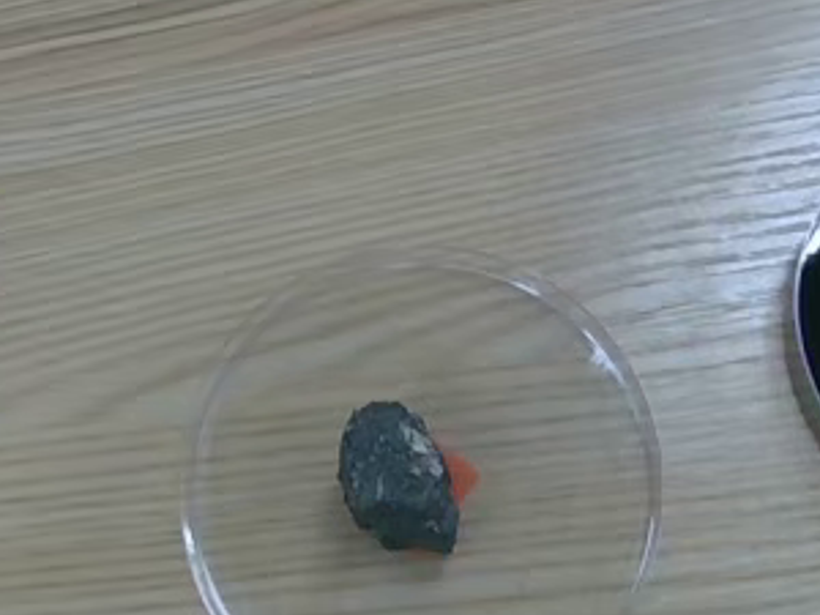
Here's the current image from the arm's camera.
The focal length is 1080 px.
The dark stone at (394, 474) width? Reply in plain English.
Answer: About 1.9 cm.
